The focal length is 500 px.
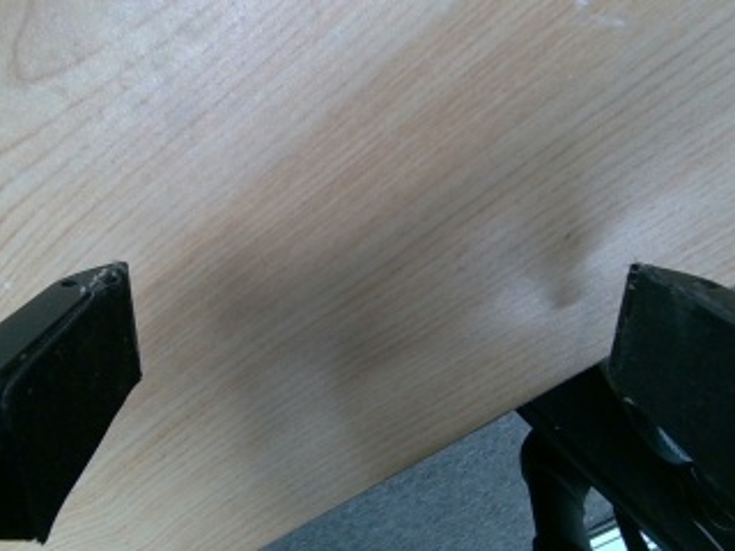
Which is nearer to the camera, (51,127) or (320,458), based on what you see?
(51,127)

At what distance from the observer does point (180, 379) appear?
126mm

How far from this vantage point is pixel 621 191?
4.15 inches

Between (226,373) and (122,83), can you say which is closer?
(122,83)

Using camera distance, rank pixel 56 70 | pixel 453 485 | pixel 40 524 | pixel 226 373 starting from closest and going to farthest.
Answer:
1. pixel 40 524
2. pixel 56 70
3. pixel 226 373
4. pixel 453 485

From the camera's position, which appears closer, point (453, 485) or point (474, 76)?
point (474, 76)

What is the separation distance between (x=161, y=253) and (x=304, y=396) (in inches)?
1.97

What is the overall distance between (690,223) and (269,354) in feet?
0.315

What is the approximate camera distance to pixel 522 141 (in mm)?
102

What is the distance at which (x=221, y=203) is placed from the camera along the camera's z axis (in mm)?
108

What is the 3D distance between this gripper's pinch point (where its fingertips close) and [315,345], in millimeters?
21

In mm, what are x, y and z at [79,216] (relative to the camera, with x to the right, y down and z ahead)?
(-67, -14, 109)

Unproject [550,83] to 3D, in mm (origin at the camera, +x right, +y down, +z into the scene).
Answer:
(34, -36, 98)

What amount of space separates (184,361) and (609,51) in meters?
0.115

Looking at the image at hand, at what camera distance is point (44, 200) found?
108mm

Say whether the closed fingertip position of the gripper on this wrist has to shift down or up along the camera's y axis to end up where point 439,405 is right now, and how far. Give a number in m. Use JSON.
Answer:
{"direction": "down", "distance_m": 0.030}

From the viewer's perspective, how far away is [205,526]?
146 millimetres

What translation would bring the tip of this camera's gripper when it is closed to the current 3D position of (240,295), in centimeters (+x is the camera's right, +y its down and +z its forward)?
(-3.0, 0.3, 0.4)

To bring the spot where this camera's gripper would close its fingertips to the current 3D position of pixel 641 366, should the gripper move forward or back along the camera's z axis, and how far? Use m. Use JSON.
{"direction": "back", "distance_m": 0.027}

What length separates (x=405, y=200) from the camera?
107 millimetres

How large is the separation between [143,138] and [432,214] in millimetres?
64

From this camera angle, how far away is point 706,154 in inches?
4.03

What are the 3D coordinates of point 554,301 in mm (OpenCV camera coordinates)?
(41, 6, 115)

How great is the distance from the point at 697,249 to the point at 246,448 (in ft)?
0.383

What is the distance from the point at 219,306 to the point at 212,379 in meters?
0.022

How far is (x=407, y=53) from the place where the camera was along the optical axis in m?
0.096

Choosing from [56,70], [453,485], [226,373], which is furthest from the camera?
[453,485]
